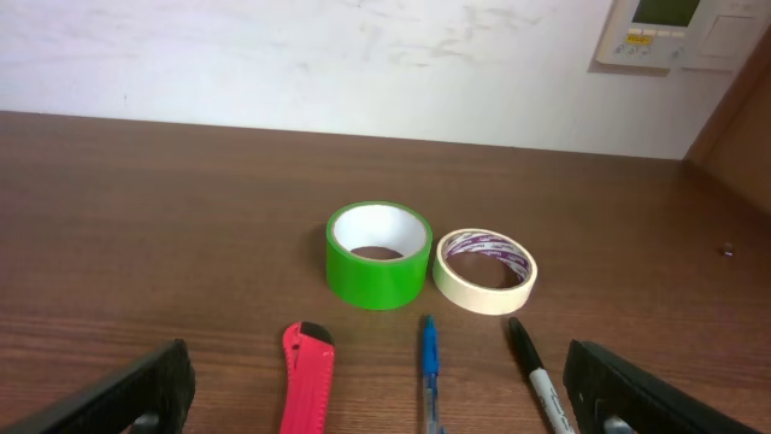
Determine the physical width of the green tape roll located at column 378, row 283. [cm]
8.1 centimetres
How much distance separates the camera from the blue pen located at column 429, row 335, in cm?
29.5 centimetres
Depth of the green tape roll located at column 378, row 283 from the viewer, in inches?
12.0 inches
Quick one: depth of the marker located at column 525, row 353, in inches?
11.4 inches
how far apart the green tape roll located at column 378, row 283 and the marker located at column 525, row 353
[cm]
12.2 centimetres
